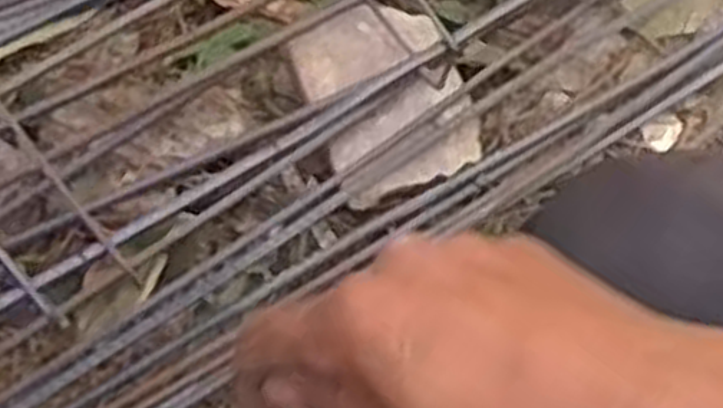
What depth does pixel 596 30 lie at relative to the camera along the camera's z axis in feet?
3.351

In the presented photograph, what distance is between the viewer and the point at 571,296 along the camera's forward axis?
1.065ft

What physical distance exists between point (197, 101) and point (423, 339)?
26.22 inches

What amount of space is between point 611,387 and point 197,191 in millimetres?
642

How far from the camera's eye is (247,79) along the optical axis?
987 millimetres

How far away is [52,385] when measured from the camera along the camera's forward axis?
867 millimetres

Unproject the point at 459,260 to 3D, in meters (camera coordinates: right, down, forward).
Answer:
(0.029, 0.017, 0.338)

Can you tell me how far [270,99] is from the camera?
39.69 inches

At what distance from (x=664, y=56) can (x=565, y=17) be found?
4.38 inches

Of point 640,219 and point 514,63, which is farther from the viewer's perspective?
point 514,63

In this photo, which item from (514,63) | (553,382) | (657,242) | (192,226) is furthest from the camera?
(514,63)

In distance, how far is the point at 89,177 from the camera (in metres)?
0.920

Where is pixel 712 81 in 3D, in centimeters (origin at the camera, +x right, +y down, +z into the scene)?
(31.5, -11.0, 102.2)

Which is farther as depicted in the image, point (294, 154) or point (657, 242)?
point (294, 154)

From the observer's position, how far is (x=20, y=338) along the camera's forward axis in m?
0.880

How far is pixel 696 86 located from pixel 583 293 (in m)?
0.743

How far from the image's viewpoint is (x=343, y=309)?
0.330m

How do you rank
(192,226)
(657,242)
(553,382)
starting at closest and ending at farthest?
(553,382) → (657,242) → (192,226)

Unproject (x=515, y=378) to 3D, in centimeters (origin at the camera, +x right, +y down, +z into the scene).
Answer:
(4.2, 4.8, 31.0)

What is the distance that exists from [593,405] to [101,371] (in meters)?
0.643

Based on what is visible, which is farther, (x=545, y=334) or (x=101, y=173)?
(x=101, y=173)

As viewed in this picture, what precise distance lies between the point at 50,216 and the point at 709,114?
0.576 m

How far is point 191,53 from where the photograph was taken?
981 millimetres
